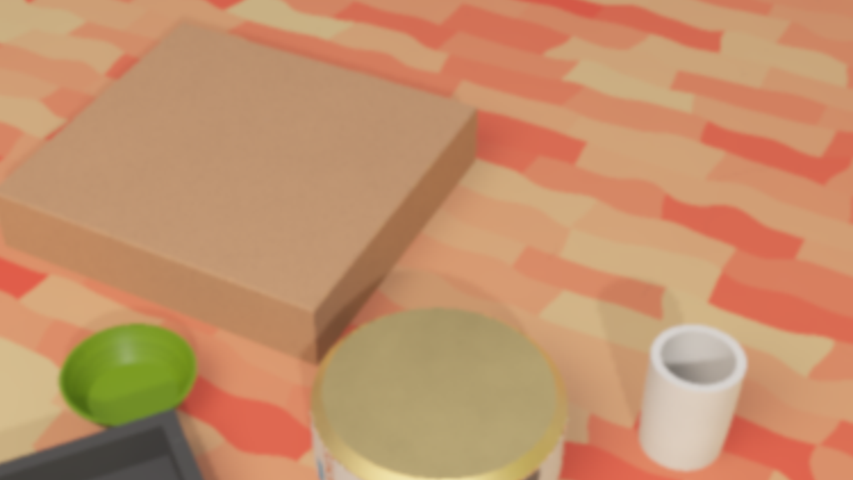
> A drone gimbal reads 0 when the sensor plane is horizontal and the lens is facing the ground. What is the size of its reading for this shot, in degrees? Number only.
49
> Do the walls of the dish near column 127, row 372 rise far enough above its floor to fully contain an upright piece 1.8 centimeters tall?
no
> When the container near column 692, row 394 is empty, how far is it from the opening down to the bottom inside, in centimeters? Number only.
3.5
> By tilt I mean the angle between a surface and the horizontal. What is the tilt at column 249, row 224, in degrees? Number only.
0
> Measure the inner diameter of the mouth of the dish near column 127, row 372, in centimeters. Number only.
4.7
